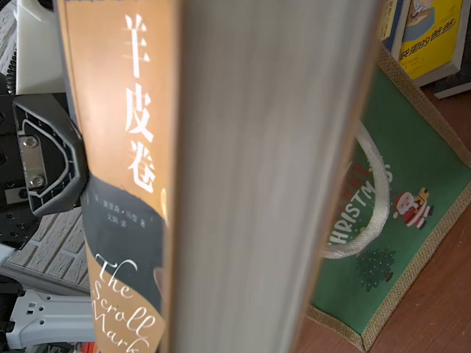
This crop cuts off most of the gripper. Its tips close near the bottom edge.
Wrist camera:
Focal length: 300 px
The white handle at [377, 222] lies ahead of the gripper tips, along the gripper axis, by 197 mm.
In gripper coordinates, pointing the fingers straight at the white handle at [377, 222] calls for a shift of 171 mm to the right and 97 mm down.
